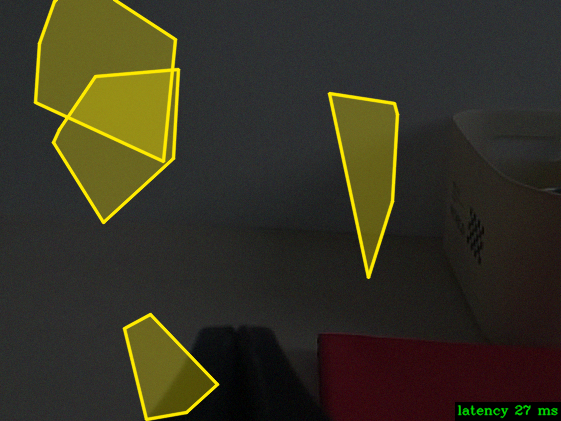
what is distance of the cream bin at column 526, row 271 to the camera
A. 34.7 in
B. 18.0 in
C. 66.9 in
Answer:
B. 18.0 in
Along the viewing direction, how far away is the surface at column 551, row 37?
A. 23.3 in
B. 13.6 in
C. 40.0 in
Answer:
A. 23.3 in
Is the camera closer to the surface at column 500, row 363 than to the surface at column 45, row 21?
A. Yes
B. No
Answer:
A. Yes
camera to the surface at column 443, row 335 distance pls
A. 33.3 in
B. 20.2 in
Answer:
B. 20.2 in
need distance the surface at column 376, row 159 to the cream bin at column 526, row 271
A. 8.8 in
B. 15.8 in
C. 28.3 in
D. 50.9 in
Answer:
A. 8.8 in
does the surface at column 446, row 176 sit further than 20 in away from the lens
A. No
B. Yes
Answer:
B. Yes
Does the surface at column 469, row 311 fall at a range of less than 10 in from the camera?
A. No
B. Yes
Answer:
A. No
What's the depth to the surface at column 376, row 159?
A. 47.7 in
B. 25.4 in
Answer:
B. 25.4 in
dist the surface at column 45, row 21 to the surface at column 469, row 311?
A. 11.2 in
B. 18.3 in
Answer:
B. 18.3 in
